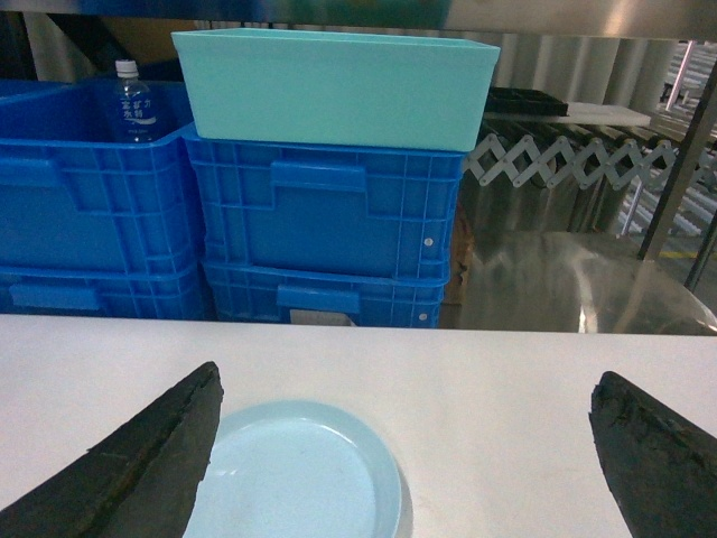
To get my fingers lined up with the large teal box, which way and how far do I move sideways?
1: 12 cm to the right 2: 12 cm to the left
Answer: 2
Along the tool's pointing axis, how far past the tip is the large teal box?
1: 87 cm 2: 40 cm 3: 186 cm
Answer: 2
